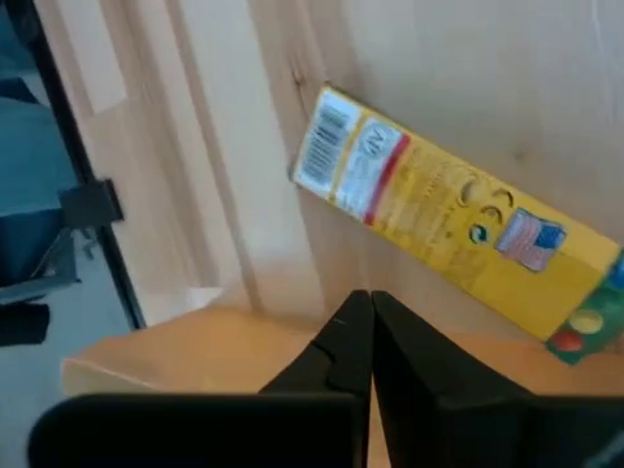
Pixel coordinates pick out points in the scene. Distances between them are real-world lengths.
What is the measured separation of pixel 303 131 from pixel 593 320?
0.353 ft

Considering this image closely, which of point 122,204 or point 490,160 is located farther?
point 122,204

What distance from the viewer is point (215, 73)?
0.169m

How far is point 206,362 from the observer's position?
0.531 feet

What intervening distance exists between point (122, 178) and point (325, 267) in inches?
5.07

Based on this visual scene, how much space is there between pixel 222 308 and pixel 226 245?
0.034m

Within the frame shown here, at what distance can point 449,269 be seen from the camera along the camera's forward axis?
0.124 meters

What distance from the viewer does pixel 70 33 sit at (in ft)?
0.710

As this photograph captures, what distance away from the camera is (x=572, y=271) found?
0.343ft

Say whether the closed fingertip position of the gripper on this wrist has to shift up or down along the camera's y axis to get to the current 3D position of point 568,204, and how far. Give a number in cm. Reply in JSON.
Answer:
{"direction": "up", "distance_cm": 2.7}

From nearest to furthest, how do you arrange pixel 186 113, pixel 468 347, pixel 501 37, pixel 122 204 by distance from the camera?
pixel 501 37
pixel 468 347
pixel 186 113
pixel 122 204

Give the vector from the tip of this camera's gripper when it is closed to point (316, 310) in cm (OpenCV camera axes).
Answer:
(-1.3, 1.2, 6.4)

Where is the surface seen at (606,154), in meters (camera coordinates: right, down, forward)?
(0.075, -0.020, 0.103)

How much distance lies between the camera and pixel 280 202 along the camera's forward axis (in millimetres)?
168

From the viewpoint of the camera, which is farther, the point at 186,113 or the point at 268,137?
the point at 186,113

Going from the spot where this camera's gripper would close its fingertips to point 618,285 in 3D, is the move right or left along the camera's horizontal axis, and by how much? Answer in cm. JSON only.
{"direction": "right", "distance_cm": 6.0}

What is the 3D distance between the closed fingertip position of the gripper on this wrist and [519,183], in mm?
55

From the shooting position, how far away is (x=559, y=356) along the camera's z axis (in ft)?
0.368

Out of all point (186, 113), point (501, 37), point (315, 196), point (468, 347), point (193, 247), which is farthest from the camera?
point (193, 247)

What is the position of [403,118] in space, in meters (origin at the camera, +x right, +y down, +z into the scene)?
(0.029, -0.036, 0.131)

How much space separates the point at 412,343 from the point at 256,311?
12.8 centimetres

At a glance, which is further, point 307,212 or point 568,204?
point 307,212

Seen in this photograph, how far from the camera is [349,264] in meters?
0.157

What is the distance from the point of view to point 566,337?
0.109 meters

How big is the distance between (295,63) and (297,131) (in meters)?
0.024

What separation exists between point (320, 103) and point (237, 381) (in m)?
0.099

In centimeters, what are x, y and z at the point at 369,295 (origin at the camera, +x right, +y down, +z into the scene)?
(1.4, 1.5, 10.1)
